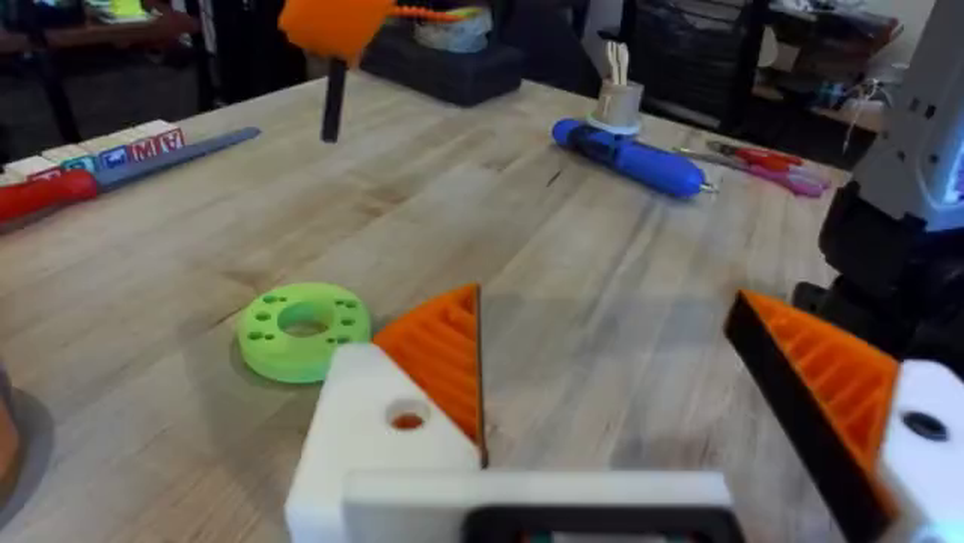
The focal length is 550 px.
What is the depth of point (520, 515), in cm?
8.6
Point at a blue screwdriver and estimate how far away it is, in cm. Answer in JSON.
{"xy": [665, 171], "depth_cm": 64.8}
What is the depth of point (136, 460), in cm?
30.3
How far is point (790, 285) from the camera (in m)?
0.539
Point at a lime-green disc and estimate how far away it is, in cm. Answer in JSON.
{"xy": [306, 317], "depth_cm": 40.3}
